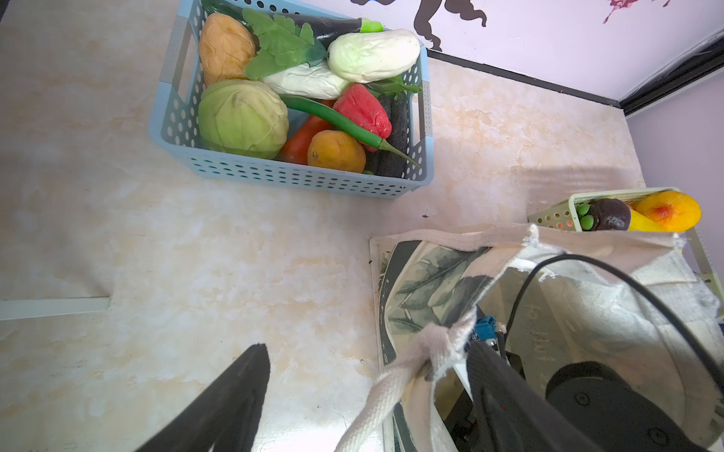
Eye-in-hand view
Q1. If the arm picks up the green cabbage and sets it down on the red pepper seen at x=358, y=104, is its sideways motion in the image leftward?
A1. No.

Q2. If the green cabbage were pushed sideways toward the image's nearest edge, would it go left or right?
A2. Left.

